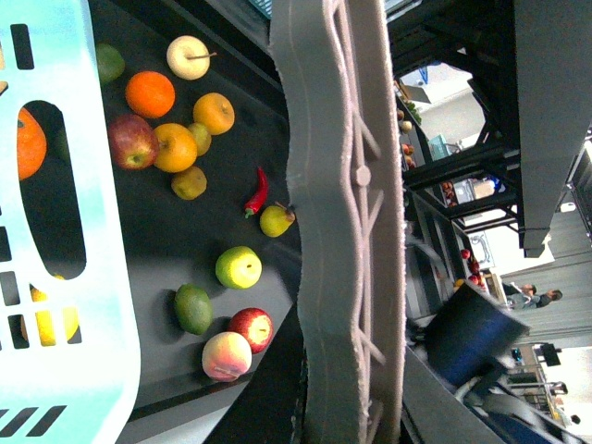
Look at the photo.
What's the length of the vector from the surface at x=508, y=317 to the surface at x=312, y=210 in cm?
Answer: 27.1
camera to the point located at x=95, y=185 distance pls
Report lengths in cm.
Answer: 20.2
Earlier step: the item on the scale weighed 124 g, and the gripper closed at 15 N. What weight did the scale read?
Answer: 124 g
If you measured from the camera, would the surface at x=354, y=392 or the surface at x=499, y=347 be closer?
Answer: surface at x=354, y=392
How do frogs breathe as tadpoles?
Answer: Tadpoles breathe mainly through gills.
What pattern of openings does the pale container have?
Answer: Elongated slots
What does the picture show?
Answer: A wide-angle view from a gripper shows assorted fruits and a chili on a dark surface, beside a pale slotted container, with a store-like room in the background.
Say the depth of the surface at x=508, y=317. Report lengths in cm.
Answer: 27.4
